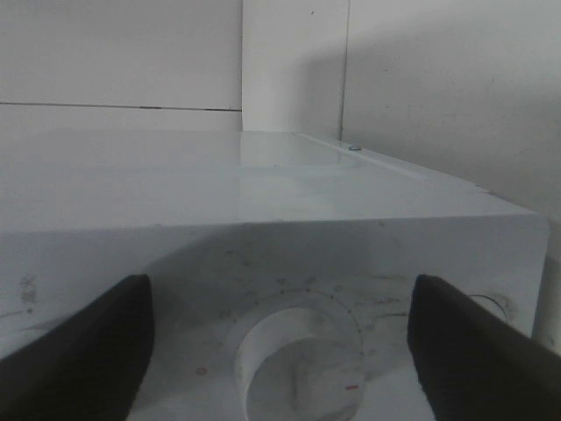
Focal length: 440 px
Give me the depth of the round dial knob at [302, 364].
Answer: 12.4 centimetres
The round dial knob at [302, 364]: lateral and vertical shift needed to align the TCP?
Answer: right: 0.6 centimetres; down: 1.7 centimetres
